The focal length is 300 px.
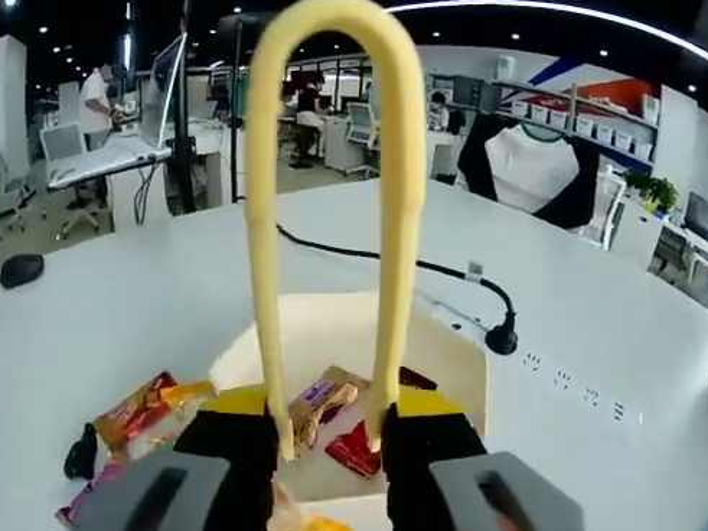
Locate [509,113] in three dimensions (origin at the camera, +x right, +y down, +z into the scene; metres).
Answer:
(2.469, -2.298, 3.828)

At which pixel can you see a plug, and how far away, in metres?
(501, 334), 0.278 metres

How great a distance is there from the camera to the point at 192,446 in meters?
0.06

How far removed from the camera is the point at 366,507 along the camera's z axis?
145mm

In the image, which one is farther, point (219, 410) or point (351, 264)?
point (351, 264)

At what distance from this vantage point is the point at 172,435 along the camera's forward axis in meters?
0.16

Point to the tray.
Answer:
(450, 352)

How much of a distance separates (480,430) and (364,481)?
83 mm

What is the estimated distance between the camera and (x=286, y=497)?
12.3cm

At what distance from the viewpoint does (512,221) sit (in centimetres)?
66.7

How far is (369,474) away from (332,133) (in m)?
4.19

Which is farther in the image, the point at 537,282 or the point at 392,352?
the point at 537,282

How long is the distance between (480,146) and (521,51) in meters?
4.64

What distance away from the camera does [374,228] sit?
527 mm

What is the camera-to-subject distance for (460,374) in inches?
9.04

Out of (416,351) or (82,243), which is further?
(82,243)

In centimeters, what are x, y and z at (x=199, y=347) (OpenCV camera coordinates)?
(-14.1, 7.7, 24.7)

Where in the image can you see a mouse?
(20, 270)

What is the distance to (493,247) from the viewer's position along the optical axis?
514 millimetres

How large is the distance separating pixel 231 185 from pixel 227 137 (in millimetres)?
330
